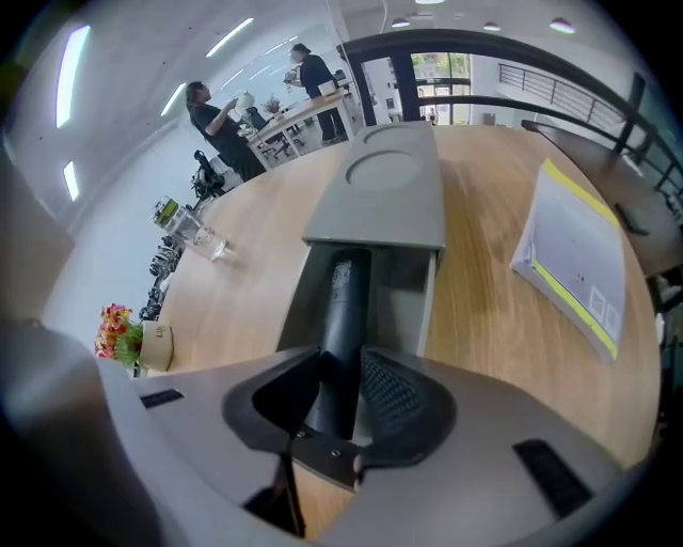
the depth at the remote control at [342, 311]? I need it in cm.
~11.0 cm

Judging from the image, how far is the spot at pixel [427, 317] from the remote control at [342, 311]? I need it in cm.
~5.7 cm

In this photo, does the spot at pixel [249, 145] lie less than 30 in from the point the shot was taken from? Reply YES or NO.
NO

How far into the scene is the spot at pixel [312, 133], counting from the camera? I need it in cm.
~274.2 cm

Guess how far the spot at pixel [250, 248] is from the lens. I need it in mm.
~286 mm

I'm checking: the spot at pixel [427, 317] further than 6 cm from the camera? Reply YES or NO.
YES

